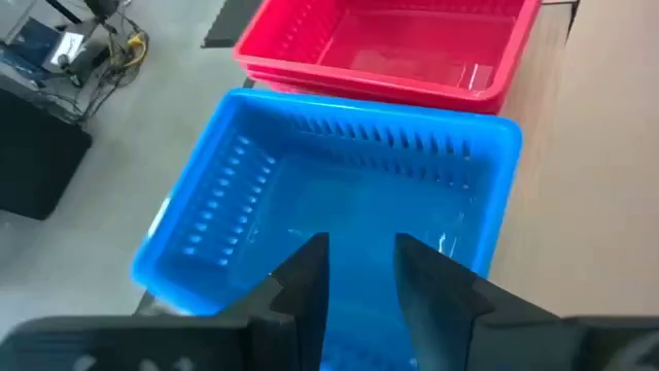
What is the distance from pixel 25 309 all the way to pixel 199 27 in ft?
6.773

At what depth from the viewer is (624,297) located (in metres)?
0.263

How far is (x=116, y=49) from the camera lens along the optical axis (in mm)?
2633

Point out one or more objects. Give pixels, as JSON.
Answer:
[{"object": "blue basket", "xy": [340, 206]}]

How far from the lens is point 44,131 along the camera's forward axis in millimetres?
2032

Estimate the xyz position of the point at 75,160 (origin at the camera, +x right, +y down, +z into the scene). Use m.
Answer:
(-1.724, -0.194, 2.215)

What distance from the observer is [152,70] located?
93.57 inches

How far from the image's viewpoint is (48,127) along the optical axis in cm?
204.9

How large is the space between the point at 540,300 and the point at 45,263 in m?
2.545

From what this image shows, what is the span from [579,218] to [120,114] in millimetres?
2684

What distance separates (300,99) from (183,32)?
8.931 ft

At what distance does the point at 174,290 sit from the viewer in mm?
164

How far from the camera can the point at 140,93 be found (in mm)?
2318

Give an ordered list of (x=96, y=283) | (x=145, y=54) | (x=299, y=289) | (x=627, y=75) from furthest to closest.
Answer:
(x=145, y=54)
(x=96, y=283)
(x=627, y=75)
(x=299, y=289)

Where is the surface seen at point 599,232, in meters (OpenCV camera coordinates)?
(0.231, 0.037, 0.285)

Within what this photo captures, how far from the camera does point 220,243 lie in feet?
0.695

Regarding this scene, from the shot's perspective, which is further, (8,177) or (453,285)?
(8,177)

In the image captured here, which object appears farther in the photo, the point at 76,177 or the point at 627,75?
the point at 76,177
